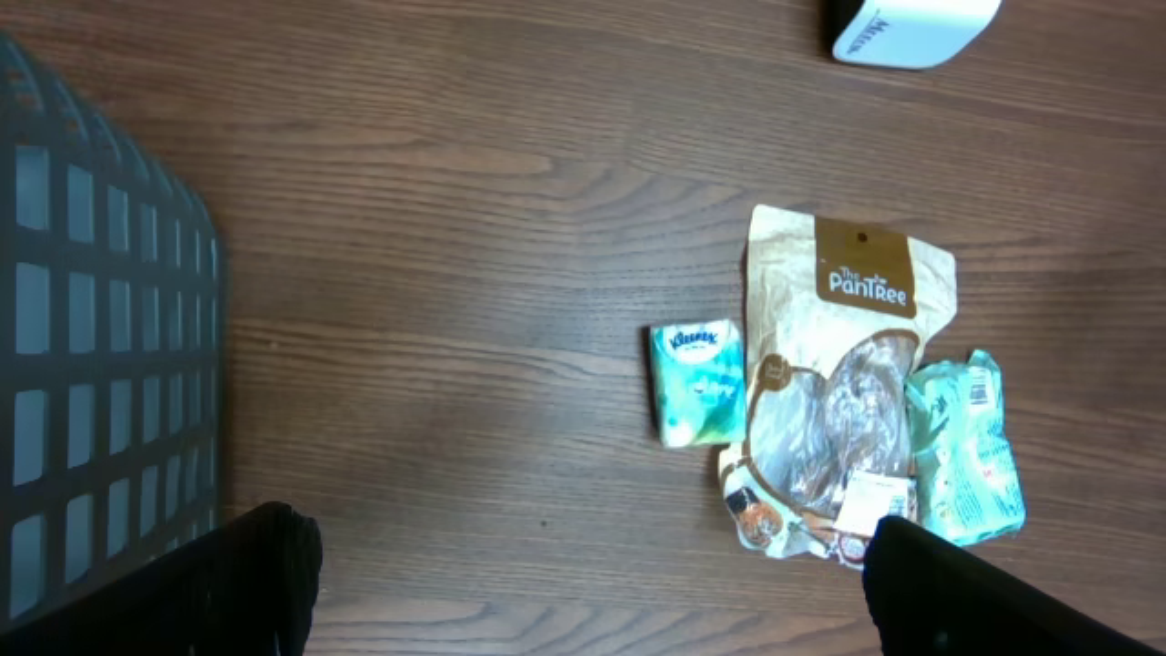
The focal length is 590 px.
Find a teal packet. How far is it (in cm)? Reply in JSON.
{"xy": [966, 465], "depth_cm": 39.2}
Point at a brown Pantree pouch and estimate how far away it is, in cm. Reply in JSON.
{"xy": [851, 285], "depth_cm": 38.2}
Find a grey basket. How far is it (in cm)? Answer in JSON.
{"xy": [112, 281], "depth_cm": 20.3}
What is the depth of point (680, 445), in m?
0.365
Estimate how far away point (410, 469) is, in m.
0.364
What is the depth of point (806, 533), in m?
0.372
